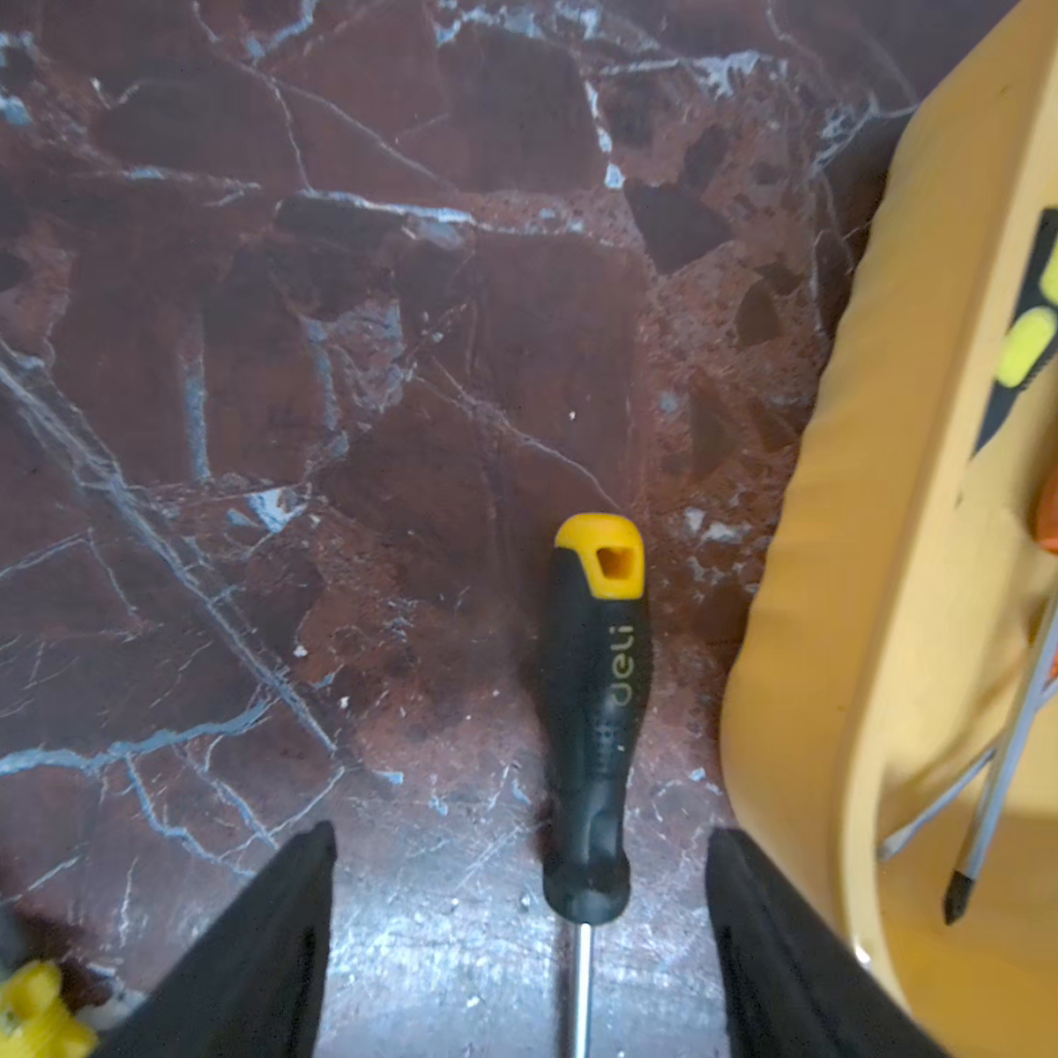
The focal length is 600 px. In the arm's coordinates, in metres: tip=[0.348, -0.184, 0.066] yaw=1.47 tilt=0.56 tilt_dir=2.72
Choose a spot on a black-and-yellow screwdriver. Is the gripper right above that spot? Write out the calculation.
Black-and-yellow screwdriver: pixel (593, 706)
Going straight down, the gripper lands at: (474, 754)
Gap right in the picture ≈ 0.023 m
Gap up in the picture ≈ 0.016 m
Picture right, in the arm's axes = (cos(yaw), sin(yaw)) = (cos(1.47), sin(1.47)) = (0.101, 0.995)
Picture up, in the arm's axes = (-sin(yaw), cos(yaw)) = (-0.995, 0.101)
Move = gap right × picture right + gap up × picture up = 0.023 × (0.101, 0.995) + 0.016 × (-0.995, 0.101) = (-0.014, 0.025) m
Goal = tip + move = (0.348, -0.184) + (-0.014, 0.025) = (0.334, -0.159) m
Distance to move = √((-0.014)² + 0.025²) = 0.029 m
Lined up (within 0.02 m)? 0.029 ≥ 0.02, so no
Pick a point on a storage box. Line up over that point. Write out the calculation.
Storage box: pixel (865, 551)
Going straight down, the gripper lands at: (474, 754)
Gap right in the picture ≈ 0.068 m
Gap up in the picture ≈ 0.047 m
Picture right, in the arm's axes = (cos(yaw), sin(yaw)) = (cos(1.47), sin(1.47)) = (0.101, 0.995)
Picture up, in the arm's axes = (-sin(yaw), cos(yaw)) = (-0.995, 0.101)
Move = gap right × picture right + gap up × picture up = 0.068 × (0.101, 0.995) + 0.047 × (-0.995, 0.101) = (-0.040, 0.072) m
Goal = tip + move = (0.348, -0.184) + (-0.040, 0.072) = (0.308, -0.112) m
Distance to move = √((-0.040)² + 0.072²) = 0.082 m
Lined up to begin with (within 0.02 m)? 0.082 ≥ 0.02, so no
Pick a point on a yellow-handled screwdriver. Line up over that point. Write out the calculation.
Yellow-handled screwdriver: pixel (27, 1011)
Going straight down, the gripper lands at: (474, 754)
Gap right in the picture ≈ -0.091 m
Gap up in the picture ≈ -0.039 m
Picture right, in the arm's axes = (cos(yaw), sin(yaw)) = (cos(1.47), sin(1.47)) = (0.101, 0.995)
Picture up, in the arm's axes = (-sin(yaw), cos(yaw)) = (-0.995, 0.101)
Move = gap right × picture right + gap up × picture up = -0.091 × (0.101, 0.995) + (-0.039) × (-0.995, 0.101) = (0.030, -0.094) m
Goal = tip + move = (0.348, -0.184) + (0.030, -0.094) = (0.378, -0.278) m
Distance to move = √(0.030² + (-0.094)²) = 0.099 m
Lined up to begin with (within 0.02 m)? 0.099 ≥ 0.02, so no
